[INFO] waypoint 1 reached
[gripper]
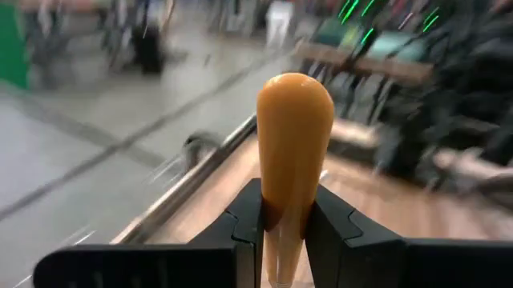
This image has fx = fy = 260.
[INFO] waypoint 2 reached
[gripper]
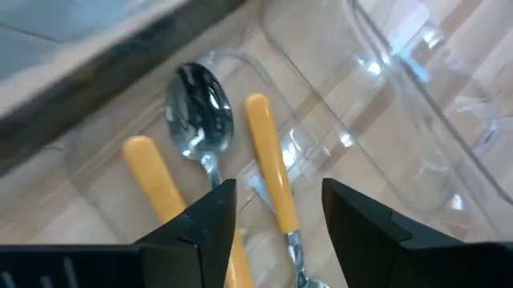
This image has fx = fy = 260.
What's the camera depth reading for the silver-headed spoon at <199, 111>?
About 0.158 m
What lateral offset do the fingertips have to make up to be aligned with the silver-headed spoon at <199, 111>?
0.046 m left
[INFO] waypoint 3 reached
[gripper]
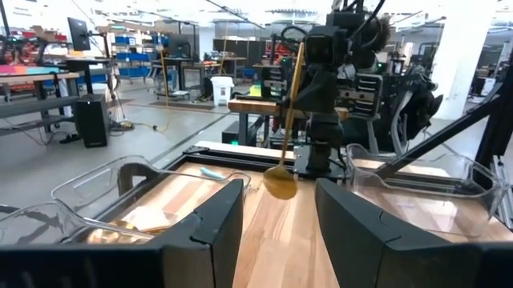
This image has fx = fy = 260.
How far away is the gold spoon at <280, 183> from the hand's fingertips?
About 0.252 m
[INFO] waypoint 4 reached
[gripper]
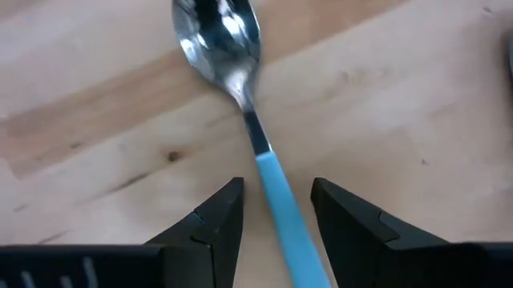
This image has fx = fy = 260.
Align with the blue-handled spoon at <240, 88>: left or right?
Left
